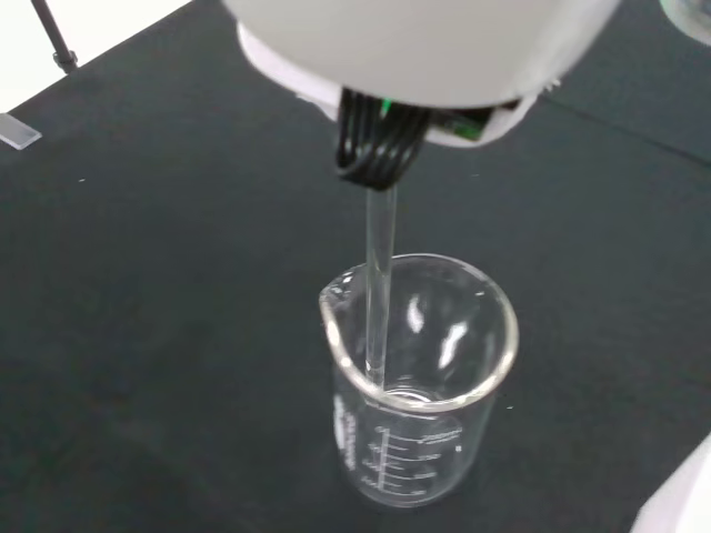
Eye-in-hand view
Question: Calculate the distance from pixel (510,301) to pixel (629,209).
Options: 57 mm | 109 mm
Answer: 109 mm

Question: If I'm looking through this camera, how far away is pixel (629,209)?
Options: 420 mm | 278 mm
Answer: 420 mm

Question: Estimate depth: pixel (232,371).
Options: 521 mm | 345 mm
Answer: 345 mm

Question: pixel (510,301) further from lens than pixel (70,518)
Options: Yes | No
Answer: Yes

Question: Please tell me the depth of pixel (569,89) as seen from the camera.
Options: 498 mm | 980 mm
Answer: 498 mm

